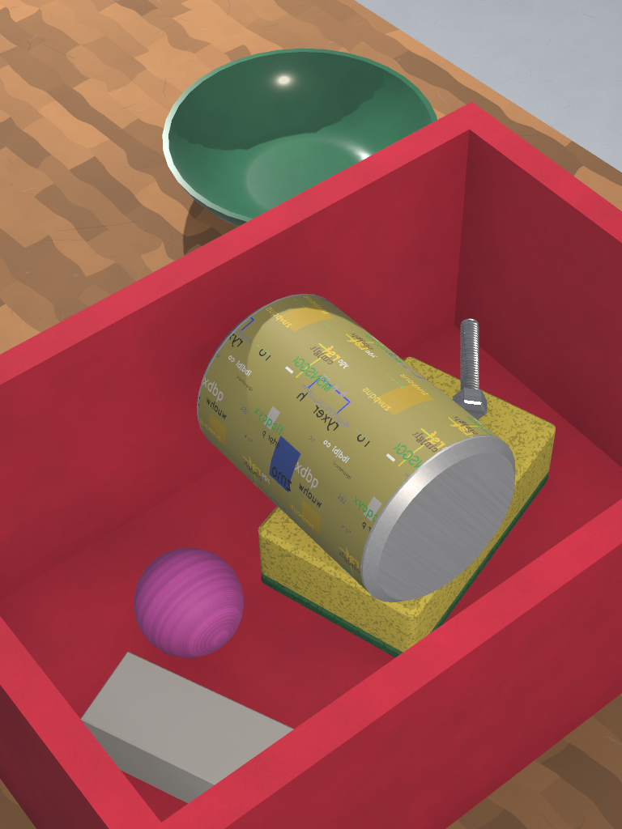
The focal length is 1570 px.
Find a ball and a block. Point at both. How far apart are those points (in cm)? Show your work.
Ball: at (189, 602), depth ≈ 59.2 cm
Block: at (175, 729), depth ≈ 57.0 cm
Difference in the image plane ≈ 4.3 cm
Depth difference = 59.2 - 57.0 = 2.2 cm
Distance = sqrt(difference in the image plane^2 + depth difference^2) = sqrt(4.3^2 + 2.2^2) = 4.8 cm
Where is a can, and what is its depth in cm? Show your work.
Position in the image: (355, 447)
Edges: (232, 330), (478, 555)
Apparent size = sqrt((478 - 232)^2 + (555 - 330)^2) = 333 px
Real size ≈ 12.6 cm
Distance = focal length * real size / apparent size = 1570 * 12.6 / 333 = 59.4 cm
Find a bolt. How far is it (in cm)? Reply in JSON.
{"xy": [470, 371], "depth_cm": 65.5}
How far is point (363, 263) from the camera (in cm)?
65.8
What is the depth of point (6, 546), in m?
0.621
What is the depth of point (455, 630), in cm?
49.1
